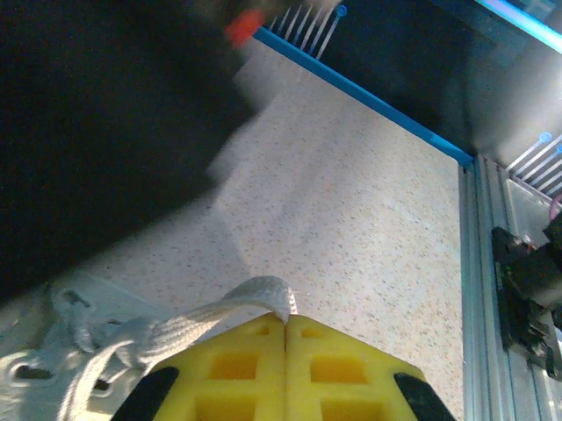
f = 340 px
* **larger camera distance the surface at 82,277 or the surface at 266,137:** the surface at 266,137
* **closest between the surface at 247,163 and the surface at 328,92:** the surface at 247,163
* **measured depth of the surface at 122,385:** 6.0 inches
* **estimated depth of the surface at 29,328:** 6.7 inches
